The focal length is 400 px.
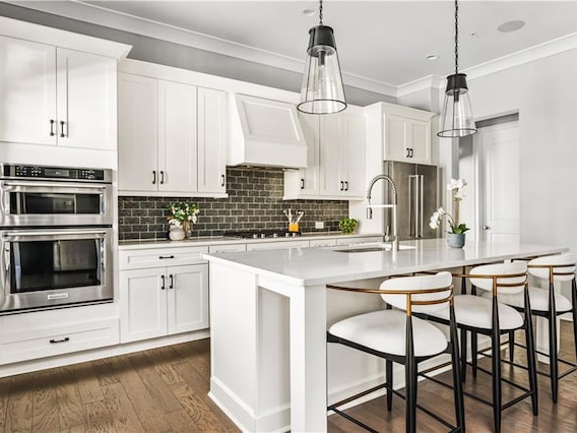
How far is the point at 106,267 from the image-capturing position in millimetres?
3210

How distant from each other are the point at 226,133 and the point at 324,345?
2807 millimetres

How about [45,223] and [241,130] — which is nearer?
[45,223]

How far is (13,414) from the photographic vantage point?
235cm

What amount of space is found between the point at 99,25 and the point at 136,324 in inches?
106

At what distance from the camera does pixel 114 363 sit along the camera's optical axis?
3145 mm

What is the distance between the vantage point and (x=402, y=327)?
1.91 metres

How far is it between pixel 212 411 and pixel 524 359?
2.32 meters

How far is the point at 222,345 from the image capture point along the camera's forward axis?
239 cm

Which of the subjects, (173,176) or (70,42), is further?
(173,176)

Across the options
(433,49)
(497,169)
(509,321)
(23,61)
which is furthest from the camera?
(497,169)

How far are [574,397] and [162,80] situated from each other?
3.96 metres

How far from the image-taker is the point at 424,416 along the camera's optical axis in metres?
2.25

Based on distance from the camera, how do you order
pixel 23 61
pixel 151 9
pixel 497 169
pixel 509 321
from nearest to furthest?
pixel 509 321
pixel 23 61
pixel 151 9
pixel 497 169

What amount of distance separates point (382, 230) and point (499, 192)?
1931 mm

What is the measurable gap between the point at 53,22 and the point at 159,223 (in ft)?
6.45

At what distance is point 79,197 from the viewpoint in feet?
10.2

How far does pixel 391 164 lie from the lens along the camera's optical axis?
16.3 feet

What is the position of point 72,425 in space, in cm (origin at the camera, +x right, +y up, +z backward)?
(-117, -113, -222)

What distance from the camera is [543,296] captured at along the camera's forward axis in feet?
8.33

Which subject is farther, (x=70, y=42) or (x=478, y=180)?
(x=478, y=180)

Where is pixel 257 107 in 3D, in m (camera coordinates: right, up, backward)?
(-0.32, 1.13, -4.20)

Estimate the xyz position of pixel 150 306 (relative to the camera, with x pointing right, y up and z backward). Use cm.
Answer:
(-115, -75, -339)
